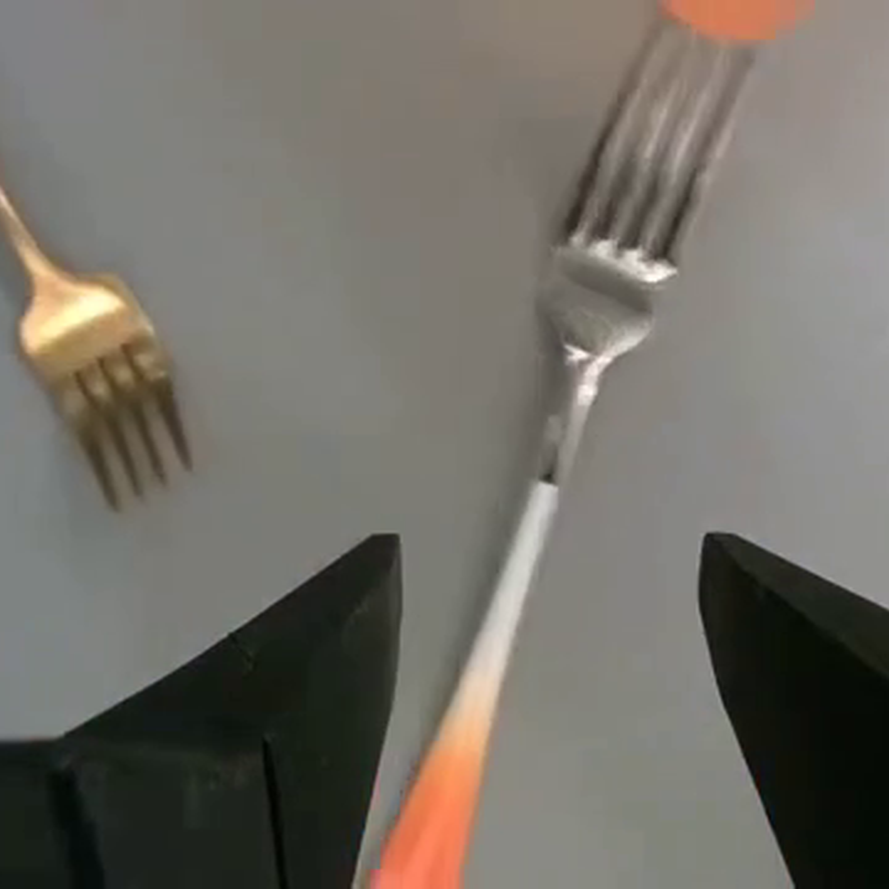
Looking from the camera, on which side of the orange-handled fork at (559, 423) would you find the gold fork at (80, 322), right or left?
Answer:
left
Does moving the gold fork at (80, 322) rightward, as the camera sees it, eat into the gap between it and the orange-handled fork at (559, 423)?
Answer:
yes
